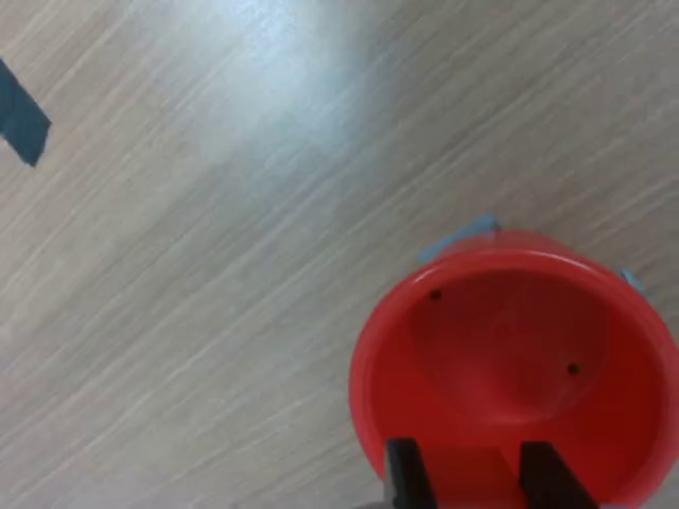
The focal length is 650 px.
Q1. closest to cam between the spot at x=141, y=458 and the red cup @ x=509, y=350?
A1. the red cup @ x=509, y=350

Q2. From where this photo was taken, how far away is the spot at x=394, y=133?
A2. 25.3 centimetres

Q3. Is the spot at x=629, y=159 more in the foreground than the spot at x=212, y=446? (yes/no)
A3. yes

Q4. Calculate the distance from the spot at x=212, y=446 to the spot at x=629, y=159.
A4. 21.7 centimetres

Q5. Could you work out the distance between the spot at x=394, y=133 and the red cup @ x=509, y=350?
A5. 9.8 centimetres

